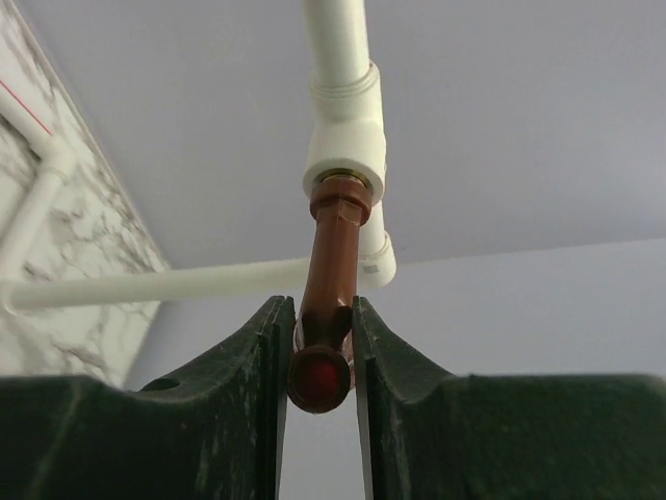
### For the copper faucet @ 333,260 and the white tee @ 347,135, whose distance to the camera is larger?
white tee

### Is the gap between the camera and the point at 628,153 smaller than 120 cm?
Yes

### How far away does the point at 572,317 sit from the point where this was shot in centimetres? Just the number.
58.3

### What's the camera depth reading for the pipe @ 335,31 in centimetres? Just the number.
15.6

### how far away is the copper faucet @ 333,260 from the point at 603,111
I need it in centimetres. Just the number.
53.1

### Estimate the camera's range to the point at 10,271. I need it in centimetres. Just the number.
40.6

